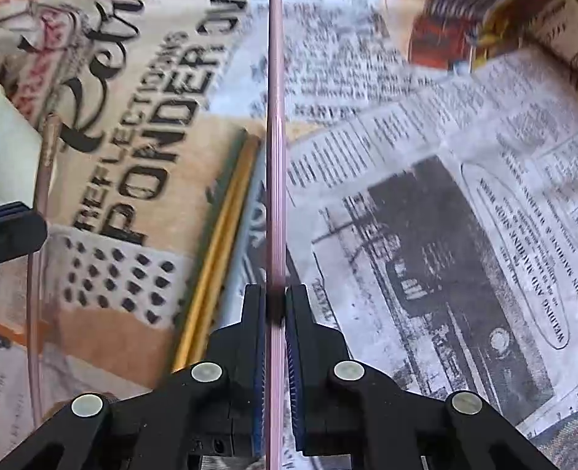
How far into the scene is the surface at 94,114, counting from the camera in m? Leave out the unit.
Answer: 0.290
Looking at this photo, would you say the surface at 48,410 is nearer to the camera than the surface at 526,424? Answer yes or no.
Answer: no
What depth would a depth sensor at the camera report for the surface at 19,359 in m? Leave out the unit.
Answer: 0.212
Please report the distance between the lens and the surface at 480,378. [m] Leave out the unit.
Answer: 0.177
How far is the surface at 48,410 to the surface at 94,114 in m? Leave out the unit.
Answer: 0.243
Is it more than 0.1 meters from the camera to the surface at 194,189? Answer yes or no.
Answer: yes
Estimate the distance from the camera to the surface at 65,6. [m] Leave out the unit.
Answer: 0.329
